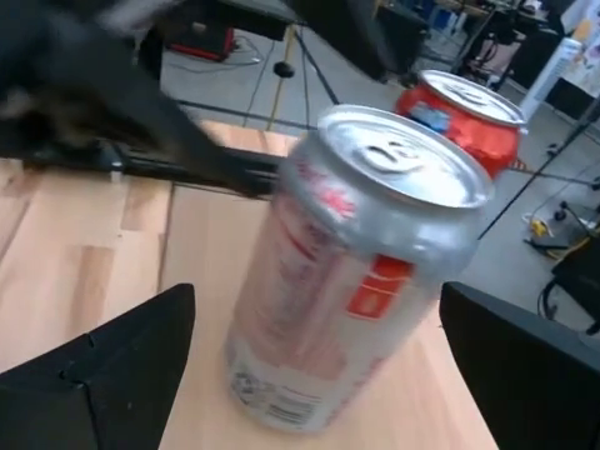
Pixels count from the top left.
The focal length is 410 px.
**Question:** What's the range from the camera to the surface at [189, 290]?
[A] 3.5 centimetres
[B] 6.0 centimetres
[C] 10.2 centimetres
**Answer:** [C] 10.2 centimetres

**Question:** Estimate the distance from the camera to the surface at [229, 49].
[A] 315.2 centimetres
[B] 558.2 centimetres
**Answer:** [A] 315.2 centimetres

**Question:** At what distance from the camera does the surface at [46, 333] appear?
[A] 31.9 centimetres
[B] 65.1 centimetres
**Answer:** [A] 31.9 centimetres

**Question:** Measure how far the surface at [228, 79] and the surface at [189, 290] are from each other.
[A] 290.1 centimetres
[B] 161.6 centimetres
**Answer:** [A] 290.1 centimetres

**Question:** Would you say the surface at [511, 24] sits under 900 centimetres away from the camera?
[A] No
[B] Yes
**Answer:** [B] Yes

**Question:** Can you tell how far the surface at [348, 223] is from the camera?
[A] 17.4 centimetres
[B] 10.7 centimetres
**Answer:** [B] 10.7 centimetres

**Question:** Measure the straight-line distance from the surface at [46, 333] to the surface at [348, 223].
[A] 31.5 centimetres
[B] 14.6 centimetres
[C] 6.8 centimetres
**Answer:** [A] 31.5 centimetres

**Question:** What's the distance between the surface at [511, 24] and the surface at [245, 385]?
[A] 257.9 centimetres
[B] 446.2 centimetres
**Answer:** [B] 446.2 centimetres

